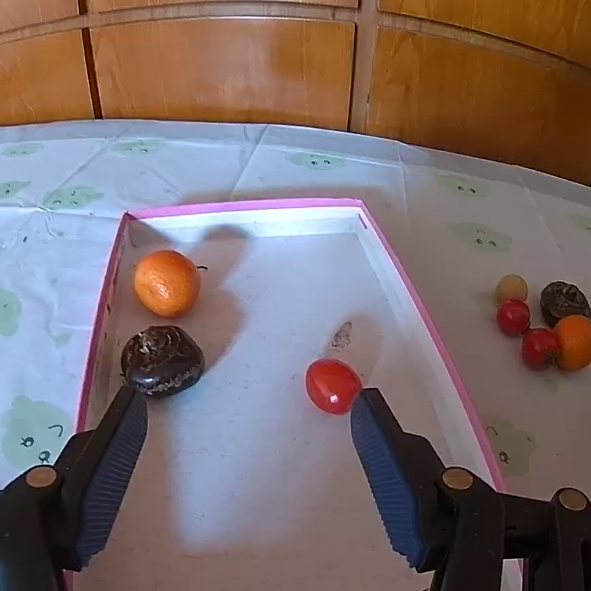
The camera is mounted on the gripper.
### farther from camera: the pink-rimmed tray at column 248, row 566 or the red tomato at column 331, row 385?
the red tomato

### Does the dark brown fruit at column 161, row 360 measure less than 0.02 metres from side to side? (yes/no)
no

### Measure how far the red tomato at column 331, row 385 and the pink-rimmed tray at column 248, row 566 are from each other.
0.097 metres

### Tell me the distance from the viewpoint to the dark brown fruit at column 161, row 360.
0.207 metres

